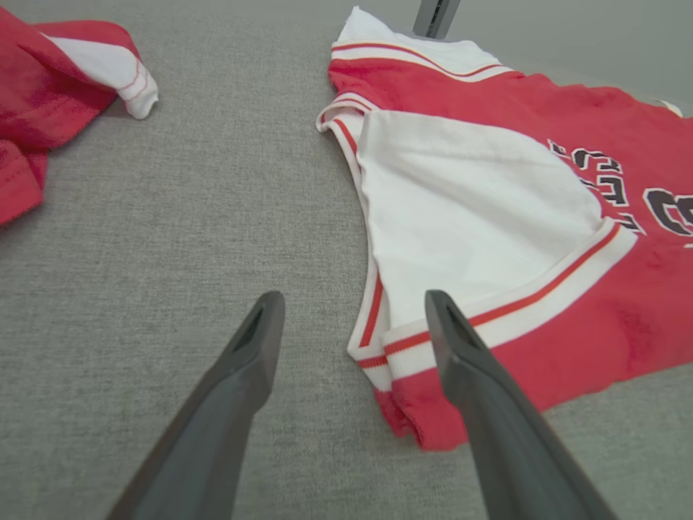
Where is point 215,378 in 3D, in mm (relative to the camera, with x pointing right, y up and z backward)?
(-28, -26, -76)

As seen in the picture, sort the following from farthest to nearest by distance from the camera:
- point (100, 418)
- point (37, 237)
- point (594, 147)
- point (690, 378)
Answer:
point (594, 147)
point (690, 378)
point (37, 237)
point (100, 418)

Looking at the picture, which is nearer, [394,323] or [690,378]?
[394,323]

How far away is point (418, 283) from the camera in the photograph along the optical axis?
14.7 cm

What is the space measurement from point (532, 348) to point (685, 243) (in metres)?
0.164

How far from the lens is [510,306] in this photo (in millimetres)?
143

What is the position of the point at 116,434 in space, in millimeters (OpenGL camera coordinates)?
(-74, -56, -112)

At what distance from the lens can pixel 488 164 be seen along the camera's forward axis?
0.175m

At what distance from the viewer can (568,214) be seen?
174mm

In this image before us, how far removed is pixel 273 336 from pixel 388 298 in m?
0.061

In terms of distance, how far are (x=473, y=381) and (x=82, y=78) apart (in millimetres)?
204

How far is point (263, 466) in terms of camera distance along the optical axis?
0.115m

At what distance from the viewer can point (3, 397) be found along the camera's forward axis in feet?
0.365

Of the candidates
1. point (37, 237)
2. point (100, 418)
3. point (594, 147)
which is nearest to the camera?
point (100, 418)

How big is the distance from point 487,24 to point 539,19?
97 millimetres

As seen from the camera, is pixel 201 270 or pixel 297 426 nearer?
pixel 297 426

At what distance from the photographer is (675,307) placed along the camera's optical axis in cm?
16.2

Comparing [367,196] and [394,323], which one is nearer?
[394,323]

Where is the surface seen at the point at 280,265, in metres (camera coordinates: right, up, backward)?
(-0.029, -0.003, -0.154)

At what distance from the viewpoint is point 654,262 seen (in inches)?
7.01

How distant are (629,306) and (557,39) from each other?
724mm

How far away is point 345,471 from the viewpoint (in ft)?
0.391

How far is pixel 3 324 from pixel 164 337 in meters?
0.054
